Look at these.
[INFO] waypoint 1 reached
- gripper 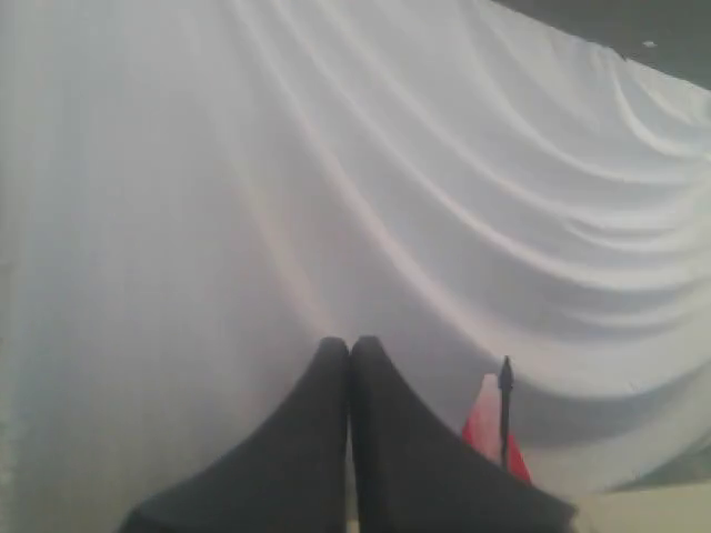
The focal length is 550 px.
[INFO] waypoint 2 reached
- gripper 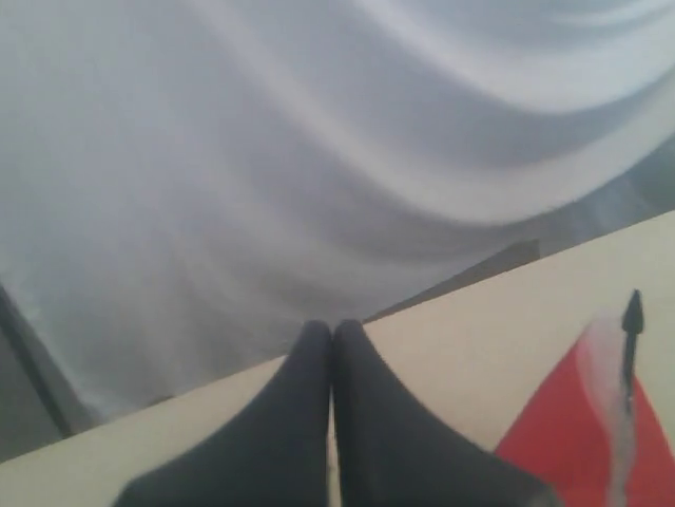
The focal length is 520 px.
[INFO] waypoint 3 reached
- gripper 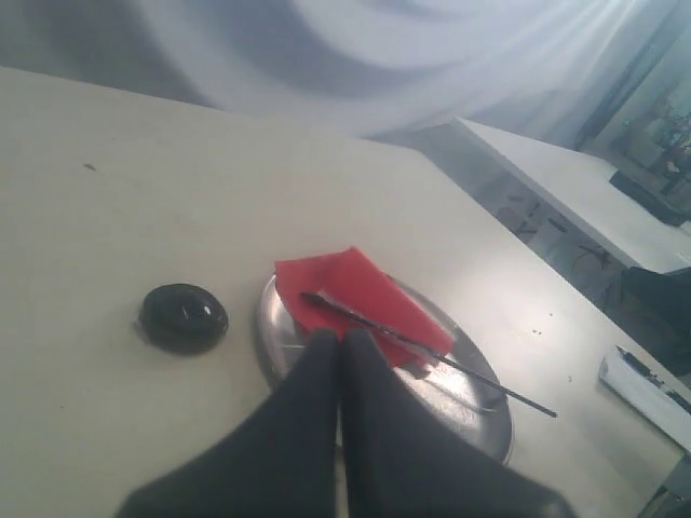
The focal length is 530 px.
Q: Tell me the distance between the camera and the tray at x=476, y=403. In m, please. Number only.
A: 0.511
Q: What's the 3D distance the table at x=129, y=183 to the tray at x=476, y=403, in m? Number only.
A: 0.411
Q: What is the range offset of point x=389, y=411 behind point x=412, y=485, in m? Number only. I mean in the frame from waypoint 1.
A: 0.022
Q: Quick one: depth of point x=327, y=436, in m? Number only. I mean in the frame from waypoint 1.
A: 0.074
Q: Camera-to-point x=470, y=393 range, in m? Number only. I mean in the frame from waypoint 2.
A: 0.622
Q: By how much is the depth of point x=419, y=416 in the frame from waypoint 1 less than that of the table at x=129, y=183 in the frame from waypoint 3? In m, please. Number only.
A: 0.472
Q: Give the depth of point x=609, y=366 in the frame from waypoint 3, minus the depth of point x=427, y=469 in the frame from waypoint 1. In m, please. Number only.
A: 0.671
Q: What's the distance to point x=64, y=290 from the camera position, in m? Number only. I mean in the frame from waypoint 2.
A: 0.962
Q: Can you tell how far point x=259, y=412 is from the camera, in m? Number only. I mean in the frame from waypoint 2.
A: 0.075
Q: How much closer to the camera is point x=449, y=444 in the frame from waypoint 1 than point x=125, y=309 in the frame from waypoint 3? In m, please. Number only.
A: 0.340
